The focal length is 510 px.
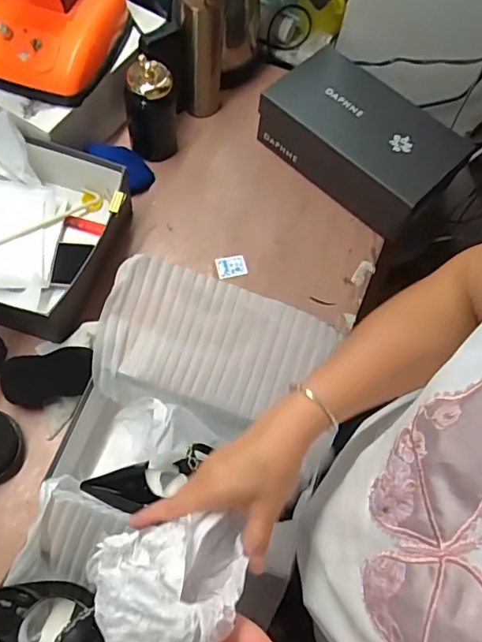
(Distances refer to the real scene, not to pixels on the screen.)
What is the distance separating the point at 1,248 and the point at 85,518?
1.314ft

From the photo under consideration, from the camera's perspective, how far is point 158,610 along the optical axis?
32.8 cm

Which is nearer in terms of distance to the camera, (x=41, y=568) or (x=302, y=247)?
(x=41, y=568)

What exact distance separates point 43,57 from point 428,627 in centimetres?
77.1

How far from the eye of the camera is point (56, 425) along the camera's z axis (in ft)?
2.156

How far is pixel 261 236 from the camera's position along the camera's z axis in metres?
0.822

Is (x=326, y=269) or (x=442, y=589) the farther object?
(x=326, y=269)

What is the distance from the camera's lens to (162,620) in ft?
1.071

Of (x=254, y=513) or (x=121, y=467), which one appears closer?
(x=254, y=513)

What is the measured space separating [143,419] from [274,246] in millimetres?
344

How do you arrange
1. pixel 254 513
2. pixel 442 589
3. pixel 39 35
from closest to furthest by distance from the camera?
pixel 442 589, pixel 254 513, pixel 39 35

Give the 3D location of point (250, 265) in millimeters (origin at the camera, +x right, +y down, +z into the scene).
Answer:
(13, -85, 789)

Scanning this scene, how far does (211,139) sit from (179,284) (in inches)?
15.33

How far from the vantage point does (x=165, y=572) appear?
35.9 cm

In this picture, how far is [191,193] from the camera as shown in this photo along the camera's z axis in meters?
0.850

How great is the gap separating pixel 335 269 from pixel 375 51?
444mm

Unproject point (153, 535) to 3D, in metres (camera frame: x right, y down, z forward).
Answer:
(-0.069, 0.169, 0.390)

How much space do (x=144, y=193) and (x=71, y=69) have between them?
7.78 inches

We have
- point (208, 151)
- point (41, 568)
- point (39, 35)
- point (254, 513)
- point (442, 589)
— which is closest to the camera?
point (442, 589)

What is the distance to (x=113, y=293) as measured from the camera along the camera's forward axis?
0.596m

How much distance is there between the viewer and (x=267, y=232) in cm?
82.7

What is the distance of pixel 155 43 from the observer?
2.511 feet

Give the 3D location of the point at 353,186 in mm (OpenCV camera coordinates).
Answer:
(168, -203, 795)
